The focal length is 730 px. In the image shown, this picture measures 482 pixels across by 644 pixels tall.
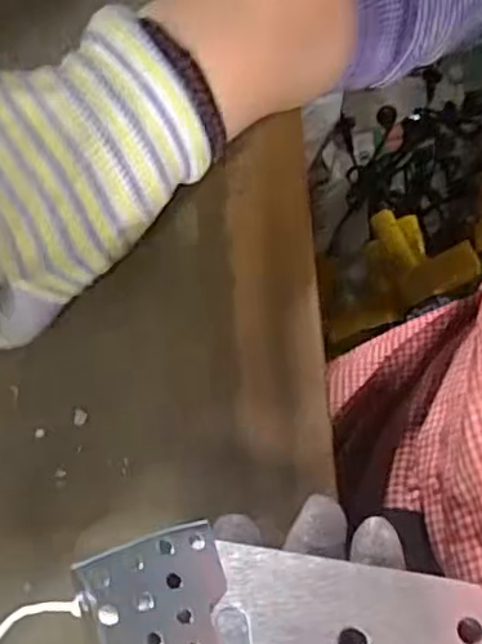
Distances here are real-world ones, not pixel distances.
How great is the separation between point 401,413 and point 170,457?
0.184 metres

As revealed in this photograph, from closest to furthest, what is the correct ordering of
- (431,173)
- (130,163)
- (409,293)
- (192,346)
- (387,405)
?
(130,163)
(192,346)
(387,405)
(409,293)
(431,173)

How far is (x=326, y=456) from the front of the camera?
0.277 meters

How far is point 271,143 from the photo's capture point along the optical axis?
0.337 meters

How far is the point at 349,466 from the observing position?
0.406 metres

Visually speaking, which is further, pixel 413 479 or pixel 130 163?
pixel 413 479

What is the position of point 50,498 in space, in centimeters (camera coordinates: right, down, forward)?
(-7.4, 6.8, 27.3)

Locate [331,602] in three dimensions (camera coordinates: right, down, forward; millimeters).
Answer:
(27, 82, 205)

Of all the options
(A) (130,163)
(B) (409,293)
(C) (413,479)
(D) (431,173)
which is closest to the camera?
(A) (130,163)

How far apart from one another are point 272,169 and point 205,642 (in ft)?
0.700

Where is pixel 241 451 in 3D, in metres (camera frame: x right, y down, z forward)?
(0.000, 0.050, 0.277)

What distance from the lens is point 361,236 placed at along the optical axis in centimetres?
118.9

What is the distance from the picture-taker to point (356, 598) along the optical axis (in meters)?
0.207

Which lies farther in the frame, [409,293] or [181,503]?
[409,293]

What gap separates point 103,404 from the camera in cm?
28.7

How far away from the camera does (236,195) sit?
32.7cm

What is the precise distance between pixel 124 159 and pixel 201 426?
10.2cm

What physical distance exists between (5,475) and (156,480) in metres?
0.060

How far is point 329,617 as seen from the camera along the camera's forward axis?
0.664 ft

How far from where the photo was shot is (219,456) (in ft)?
0.907

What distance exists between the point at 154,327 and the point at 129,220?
0.170ft

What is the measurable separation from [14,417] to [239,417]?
90 millimetres
